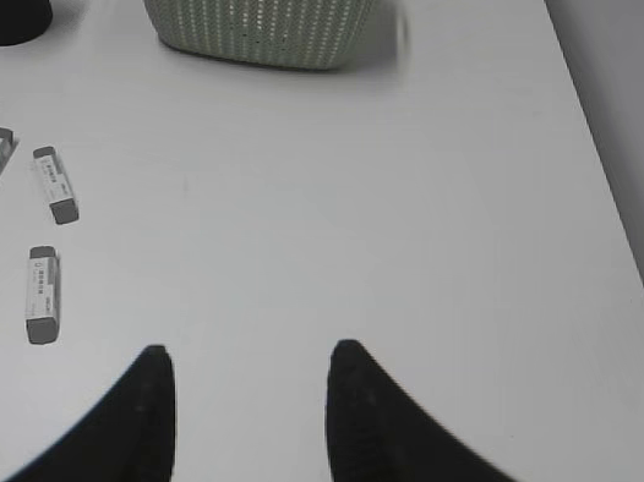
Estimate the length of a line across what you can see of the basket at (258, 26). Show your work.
True size: about 16.6 cm
Edge pixels: (157, 33), (367, 33)
Size in the image = 367 - 157 = 210 px
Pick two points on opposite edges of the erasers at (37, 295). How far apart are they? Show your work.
True size: about 1.9 cm
Edge pixels: (26, 295), (59, 295)
Size in the image = 59 - 26 = 33 px
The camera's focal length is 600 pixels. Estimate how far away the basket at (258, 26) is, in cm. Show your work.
Distance from the camera = focal length * true size / size in the image = 600 * 16.6 / 210 = 47.4 cm
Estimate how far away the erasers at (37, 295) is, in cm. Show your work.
Distance from the camera = focal length * true size / size in the image = 600 * 1.9 / 33 = 34.5 cm
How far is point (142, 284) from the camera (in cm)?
37.2
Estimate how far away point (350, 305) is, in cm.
37.3
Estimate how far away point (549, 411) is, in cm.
34.4
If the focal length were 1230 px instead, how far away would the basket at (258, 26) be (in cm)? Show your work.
Distance from the camera = focal length * true size / size in the image = 1230 * 16.6 / 210 = 97.2 cm
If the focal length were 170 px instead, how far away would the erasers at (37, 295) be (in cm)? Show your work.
Distance from the camera = focal length * true size / size in the image = 170 * 1.9 / 33 = 9.8 cm
